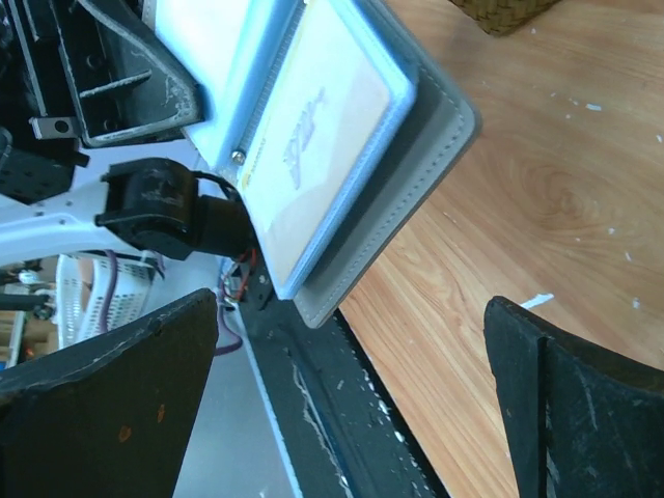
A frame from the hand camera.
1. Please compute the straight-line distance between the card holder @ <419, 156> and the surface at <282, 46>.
7 cm
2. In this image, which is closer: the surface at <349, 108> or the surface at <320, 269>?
The surface at <349, 108>
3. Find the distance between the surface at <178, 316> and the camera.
12 cm
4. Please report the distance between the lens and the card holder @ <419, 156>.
12 cm
